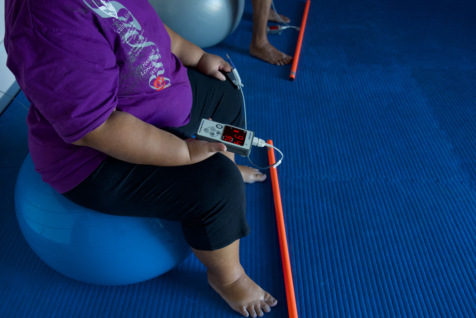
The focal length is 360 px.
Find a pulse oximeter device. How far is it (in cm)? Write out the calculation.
Position in the image: (226, 136)
Opposite edges: (199, 127), (252, 145)
Apparent span = sqrt((252 - 199)^2 + (145 - 127)^2) = 56 px
Actual span ≈ 16.4 cm
Distance = focal length * actual span / apparent span = 360 * 16.4 / 56 = 105.4 cm
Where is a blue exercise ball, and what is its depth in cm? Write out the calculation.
Position in the image: (93, 237)
Opposite edges: (14, 207), (176, 265)
Apparent span = sqrt((176 - 14)^2 + (265 - 207)^2) = 172 px
Actual span ≈ 51.3 cm
Distance = focal length * actual span / apparent span = 360 * 51.3 / 172 = 107.4 cm
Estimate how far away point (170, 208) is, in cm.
99.1
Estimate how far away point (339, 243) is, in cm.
136.9
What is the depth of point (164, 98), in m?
1.07
